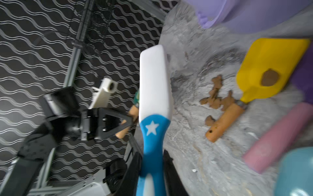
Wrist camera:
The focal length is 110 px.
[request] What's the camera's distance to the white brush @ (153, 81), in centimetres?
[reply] I'd say 11.4 cm.
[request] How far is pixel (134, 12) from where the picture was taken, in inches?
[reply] Maybe 25.3 in.
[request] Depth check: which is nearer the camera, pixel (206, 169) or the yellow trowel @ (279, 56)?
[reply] The yellow trowel @ (279, 56) is closest.
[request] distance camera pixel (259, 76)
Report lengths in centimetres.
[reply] 18.8 cm.
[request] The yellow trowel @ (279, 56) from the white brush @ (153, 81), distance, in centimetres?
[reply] About 20.4 cm.
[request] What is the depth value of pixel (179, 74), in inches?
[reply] Looks like 15.8 in.
